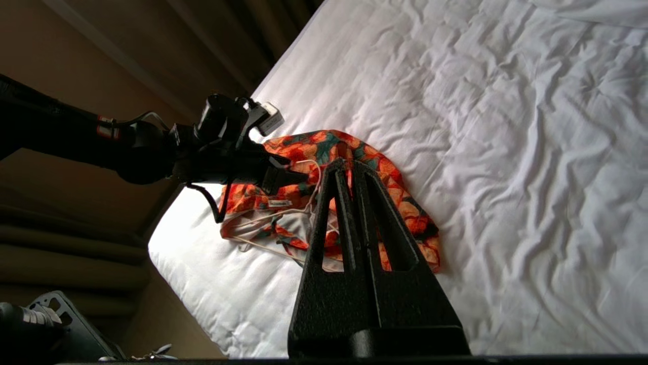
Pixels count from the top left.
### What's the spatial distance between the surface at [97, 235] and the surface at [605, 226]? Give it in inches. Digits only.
68.4

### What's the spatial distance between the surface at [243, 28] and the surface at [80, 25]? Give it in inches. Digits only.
30.0

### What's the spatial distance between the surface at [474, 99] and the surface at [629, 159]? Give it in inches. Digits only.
11.7

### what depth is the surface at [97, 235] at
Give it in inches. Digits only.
56.5

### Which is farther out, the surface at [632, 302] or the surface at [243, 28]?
surface at [243, 28]

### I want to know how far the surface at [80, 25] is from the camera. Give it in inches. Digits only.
45.6

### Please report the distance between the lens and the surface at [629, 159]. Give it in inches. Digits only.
22.7

